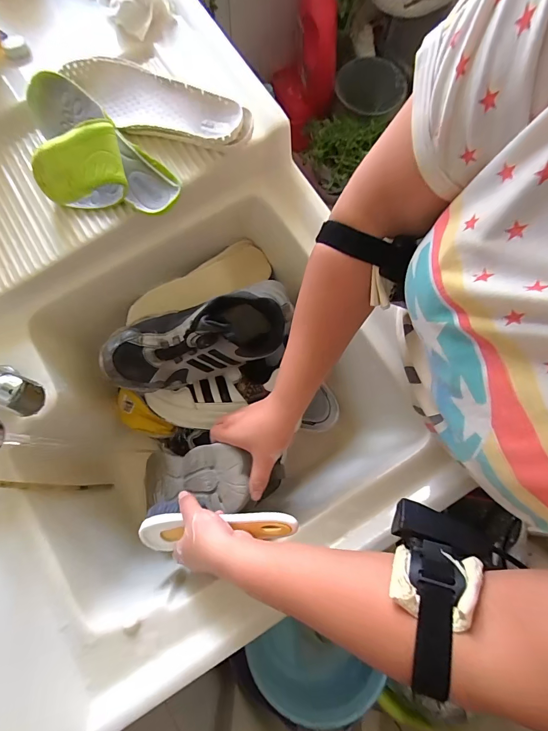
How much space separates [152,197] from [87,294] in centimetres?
15.5

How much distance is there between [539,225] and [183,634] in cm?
45.6

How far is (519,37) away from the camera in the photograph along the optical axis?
0.191 meters

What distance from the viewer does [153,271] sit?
0.508 meters

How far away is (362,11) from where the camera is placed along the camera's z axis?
4.446 feet

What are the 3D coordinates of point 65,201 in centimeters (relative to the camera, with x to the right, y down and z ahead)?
(-25.0, -19.4, 41.5)

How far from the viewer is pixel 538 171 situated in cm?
19.4

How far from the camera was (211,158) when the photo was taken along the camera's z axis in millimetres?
447

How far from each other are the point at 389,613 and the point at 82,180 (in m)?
0.505

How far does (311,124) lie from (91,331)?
1491 mm

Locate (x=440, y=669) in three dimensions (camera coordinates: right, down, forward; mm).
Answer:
(106, 196, 217)

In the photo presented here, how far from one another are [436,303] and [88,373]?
0.481 m

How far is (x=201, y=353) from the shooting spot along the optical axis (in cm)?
46.6

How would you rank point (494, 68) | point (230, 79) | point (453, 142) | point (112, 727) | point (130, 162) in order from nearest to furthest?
point (494, 68), point (453, 142), point (112, 727), point (130, 162), point (230, 79)

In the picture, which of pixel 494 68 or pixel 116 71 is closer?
pixel 494 68

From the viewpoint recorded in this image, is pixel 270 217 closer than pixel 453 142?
No

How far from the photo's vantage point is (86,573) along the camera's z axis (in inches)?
15.47

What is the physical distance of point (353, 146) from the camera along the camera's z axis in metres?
1.321

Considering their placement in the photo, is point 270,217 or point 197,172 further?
point 270,217

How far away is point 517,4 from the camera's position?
0.190 meters

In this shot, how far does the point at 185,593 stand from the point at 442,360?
0.359 meters

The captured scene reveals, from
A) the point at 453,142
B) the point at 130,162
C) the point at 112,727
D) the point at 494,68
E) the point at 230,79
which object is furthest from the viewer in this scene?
the point at 230,79

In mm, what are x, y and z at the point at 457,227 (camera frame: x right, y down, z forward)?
(117, -88, 241)
